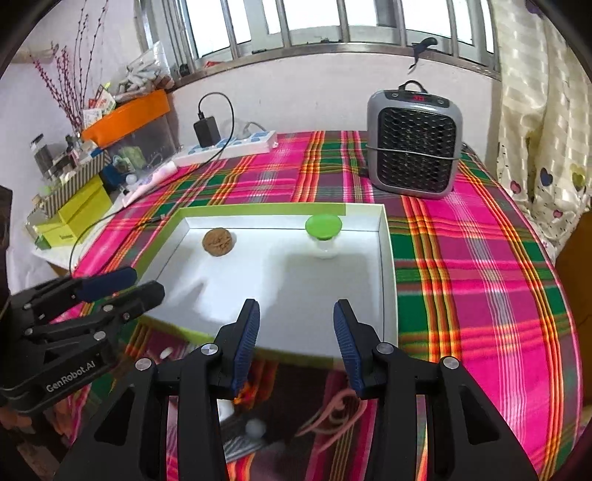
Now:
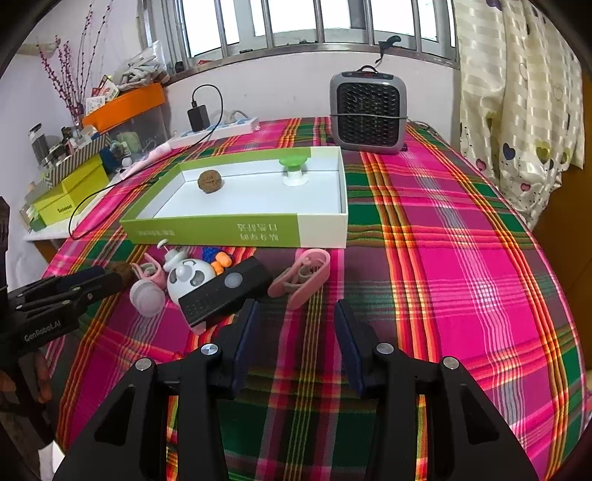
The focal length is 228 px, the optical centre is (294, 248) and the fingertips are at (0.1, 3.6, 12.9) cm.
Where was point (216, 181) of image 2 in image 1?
[225, 244]
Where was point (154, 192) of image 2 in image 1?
[155, 248]
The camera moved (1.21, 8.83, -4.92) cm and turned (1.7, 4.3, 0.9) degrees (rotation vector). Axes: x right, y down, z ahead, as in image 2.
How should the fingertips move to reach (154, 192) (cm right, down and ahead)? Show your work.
In image 1: (155, 248)
Lens distortion: too large to triangulate
Estimated depth: about 25.2 cm
Right of the camera: about -18.4 cm
Down from the camera: about -7.3 cm
Offset = (right, down, depth) - fingertips = (-18.4, -7.3, 25.2) - (0.1, 3.6, 12.9) = (-18.5, -10.9, 12.3) cm
Is that point where the fingertips would close? no
